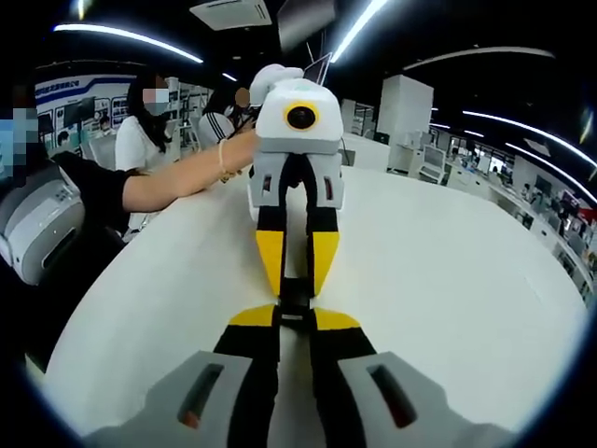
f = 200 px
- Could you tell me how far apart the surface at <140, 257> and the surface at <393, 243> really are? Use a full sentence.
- Taking depth into account, the surface at <140, 257> and the surface at <393, 243> are 30.6 cm apart.
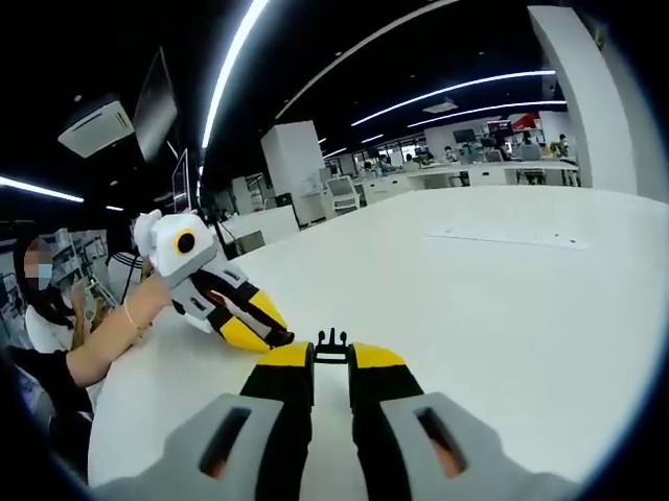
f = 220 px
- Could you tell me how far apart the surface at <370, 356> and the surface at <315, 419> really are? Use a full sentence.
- Taking depth into account, the surface at <370, 356> and the surface at <315, 419> are 6.9 cm apart.
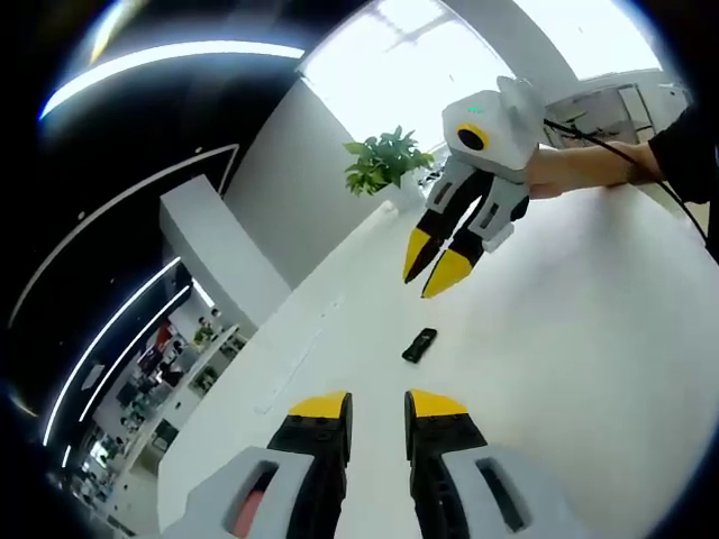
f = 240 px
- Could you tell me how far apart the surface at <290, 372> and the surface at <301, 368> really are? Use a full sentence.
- Taking depth into account, the surface at <290, 372> and the surface at <301, 368> are 3.5 cm apart.
